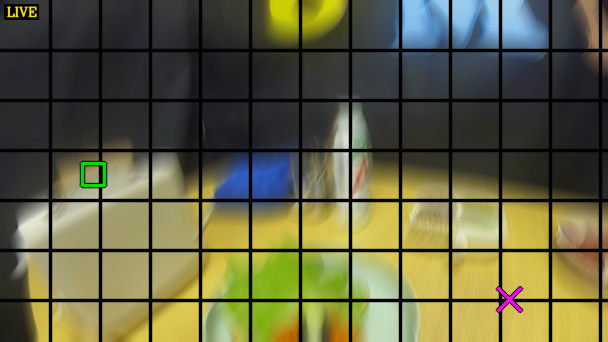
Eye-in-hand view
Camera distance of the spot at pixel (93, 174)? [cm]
25.5 cm

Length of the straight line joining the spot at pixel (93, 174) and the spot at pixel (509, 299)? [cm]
51.0 cm

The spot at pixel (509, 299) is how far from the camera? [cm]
20.7 cm

